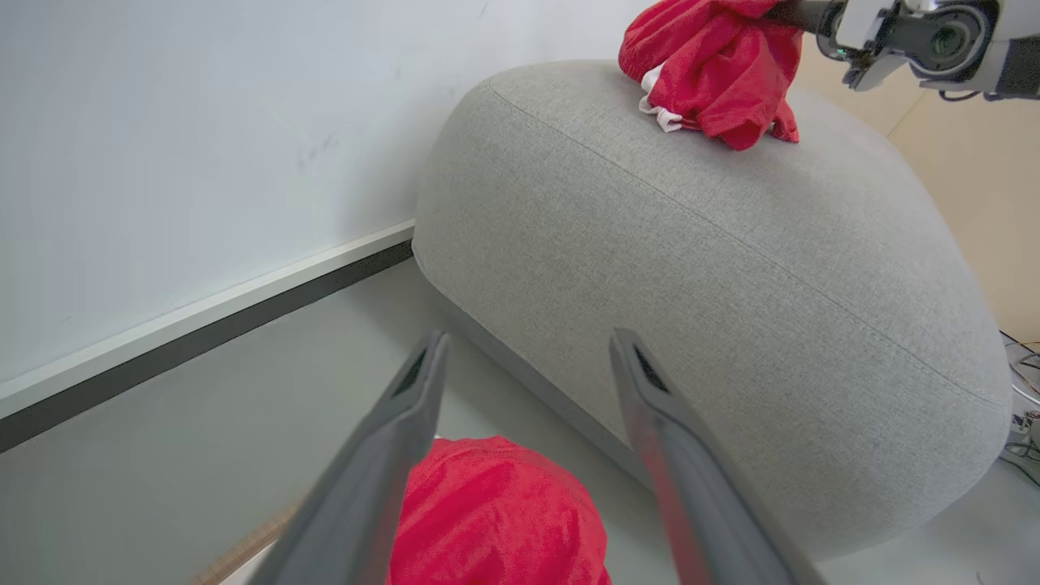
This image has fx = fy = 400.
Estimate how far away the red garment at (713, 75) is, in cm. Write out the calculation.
Real span ≈ 14.0 cm
Edge pixels: (627, 75), (794, 75)
Span in pixels = 794 − 627 = 167 px
Distance = focal length × real span / span in pixels = 400 × 14.0 / 167 = 33.5 cm
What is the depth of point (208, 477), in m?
0.368
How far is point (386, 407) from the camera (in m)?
0.081
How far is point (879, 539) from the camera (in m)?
0.300
